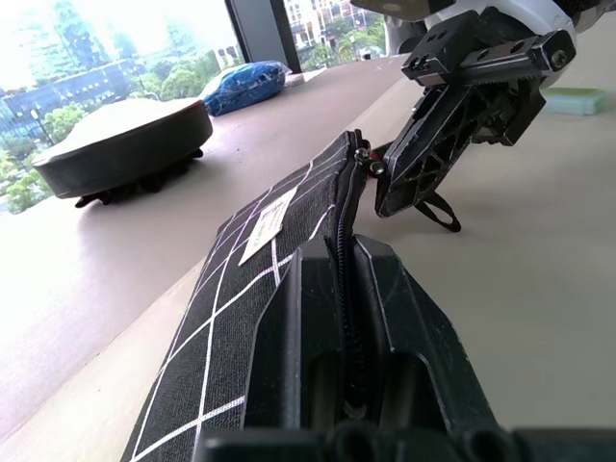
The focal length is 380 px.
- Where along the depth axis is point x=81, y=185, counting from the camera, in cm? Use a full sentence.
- In camera coordinates, point x=81, y=185 has a depth of 37.7 centimetres.
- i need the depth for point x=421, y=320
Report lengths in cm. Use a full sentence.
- Measured from the camera, point x=421, y=320 is 6.7 centimetres away.
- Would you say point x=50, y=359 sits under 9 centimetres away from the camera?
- No.
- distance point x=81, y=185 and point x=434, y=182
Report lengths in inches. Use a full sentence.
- In the real scene, point x=81, y=185 and point x=434, y=182 are separated by 13.5 inches, point to point.
